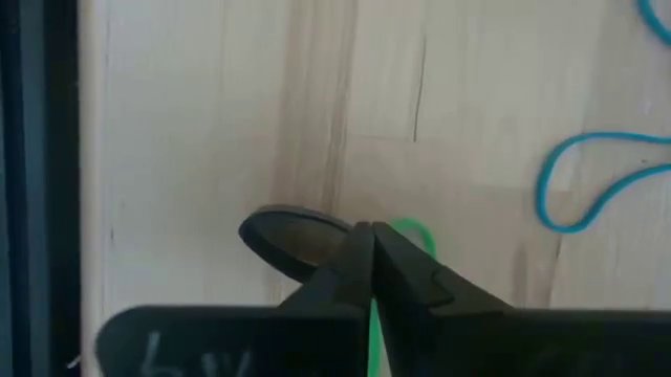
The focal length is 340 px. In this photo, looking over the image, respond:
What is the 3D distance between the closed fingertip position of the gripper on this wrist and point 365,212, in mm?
24

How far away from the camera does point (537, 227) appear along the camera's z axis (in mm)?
138

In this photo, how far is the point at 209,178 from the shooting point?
0.124 m

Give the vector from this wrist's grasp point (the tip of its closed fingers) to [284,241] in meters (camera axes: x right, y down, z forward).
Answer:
(-0.029, 0.000, 0.016)

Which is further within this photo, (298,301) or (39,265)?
(39,265)

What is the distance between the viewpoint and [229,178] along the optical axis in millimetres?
125

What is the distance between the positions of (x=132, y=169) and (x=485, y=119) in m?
0.131

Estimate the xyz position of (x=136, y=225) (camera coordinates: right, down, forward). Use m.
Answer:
(-0.073, 0.013, 0.124)

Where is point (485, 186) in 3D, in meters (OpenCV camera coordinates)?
(0.058, -0.001, 0.133)

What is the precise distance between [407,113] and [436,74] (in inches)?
0.70

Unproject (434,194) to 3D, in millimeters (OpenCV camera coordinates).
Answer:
(38, 2, 132)

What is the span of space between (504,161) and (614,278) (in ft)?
0.238

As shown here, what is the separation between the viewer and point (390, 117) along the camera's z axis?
0.415ft

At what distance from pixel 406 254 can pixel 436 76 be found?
75mm

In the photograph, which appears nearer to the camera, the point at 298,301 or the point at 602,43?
the point at 298,301

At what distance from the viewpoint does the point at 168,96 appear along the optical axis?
11.9 centimetres

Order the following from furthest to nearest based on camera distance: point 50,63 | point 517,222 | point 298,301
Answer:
point 517,222, point 50,63, point 298,301

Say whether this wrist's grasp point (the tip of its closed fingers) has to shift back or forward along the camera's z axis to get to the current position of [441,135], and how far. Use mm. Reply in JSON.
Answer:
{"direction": "forward", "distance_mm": 20}

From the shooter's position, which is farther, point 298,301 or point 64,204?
point 64,204

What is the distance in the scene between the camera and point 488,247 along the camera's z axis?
137 mm

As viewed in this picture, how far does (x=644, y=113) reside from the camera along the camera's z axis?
135 millimetres

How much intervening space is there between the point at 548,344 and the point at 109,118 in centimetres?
13.7

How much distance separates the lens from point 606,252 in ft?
0.466

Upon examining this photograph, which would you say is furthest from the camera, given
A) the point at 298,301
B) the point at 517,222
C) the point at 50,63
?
the point at 517,222

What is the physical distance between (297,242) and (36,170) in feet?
0.302

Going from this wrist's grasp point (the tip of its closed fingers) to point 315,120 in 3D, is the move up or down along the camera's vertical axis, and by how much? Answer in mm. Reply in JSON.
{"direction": "up", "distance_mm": 43}

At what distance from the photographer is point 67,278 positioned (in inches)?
4.89
